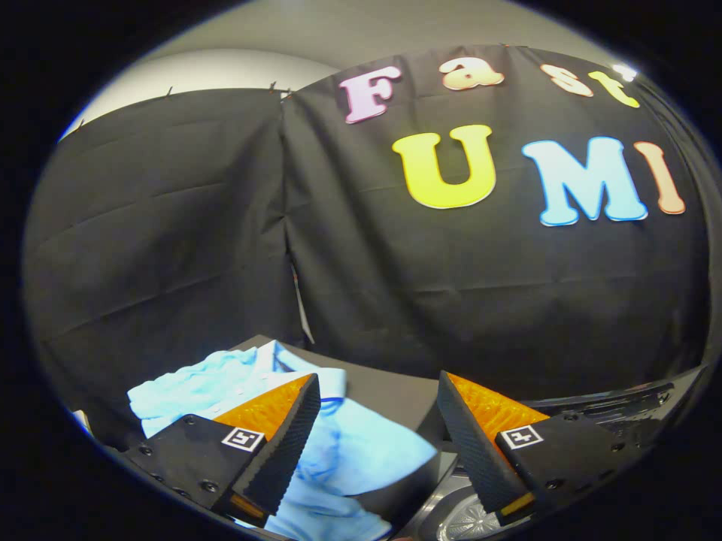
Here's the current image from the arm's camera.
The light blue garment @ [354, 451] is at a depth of 13.3 centimeters.
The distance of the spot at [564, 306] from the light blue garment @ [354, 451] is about 66.3 centimeters.
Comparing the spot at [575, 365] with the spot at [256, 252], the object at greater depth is the spot at [256, 252].
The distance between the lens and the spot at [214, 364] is 29.0 centimeters.
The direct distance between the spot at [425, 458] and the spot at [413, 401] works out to 7.3 centimeters.
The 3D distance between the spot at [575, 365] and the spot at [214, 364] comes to 89.9 centimeters.
